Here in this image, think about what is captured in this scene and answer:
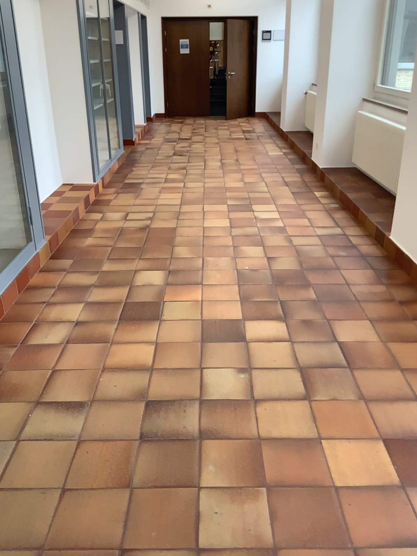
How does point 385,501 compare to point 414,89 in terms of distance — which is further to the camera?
point 414,89

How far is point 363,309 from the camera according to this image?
3181 mm

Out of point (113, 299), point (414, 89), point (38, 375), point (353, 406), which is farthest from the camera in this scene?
point (414, 89)

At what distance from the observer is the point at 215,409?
2.31 metres

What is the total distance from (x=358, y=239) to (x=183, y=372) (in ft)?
7.79

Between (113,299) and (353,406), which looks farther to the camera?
(113,299)

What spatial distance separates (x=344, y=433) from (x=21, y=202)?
9.03 feet

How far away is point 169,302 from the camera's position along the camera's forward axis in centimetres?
326

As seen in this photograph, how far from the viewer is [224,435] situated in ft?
7.04

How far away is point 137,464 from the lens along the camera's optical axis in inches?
78.6

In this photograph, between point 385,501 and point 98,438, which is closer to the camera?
point 385,501

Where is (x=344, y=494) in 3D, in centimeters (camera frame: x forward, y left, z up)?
(186, -48, -77)

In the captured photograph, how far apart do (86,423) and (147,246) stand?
2161mm

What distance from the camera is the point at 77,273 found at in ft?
12.1

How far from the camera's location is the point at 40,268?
378 cm

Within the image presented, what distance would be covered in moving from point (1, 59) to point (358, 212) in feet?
11.0

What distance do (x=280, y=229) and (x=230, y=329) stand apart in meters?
1.82

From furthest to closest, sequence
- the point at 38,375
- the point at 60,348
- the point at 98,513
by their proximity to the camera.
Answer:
the point at 60,348 → the point at 38,375 → the point at 98,513

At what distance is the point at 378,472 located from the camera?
1.96 m

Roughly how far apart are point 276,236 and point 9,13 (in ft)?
8.38

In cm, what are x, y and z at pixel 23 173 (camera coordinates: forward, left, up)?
(364, 131, 74)

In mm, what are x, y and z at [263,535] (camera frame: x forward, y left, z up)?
(1713, -182, -844)

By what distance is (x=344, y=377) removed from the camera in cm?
252
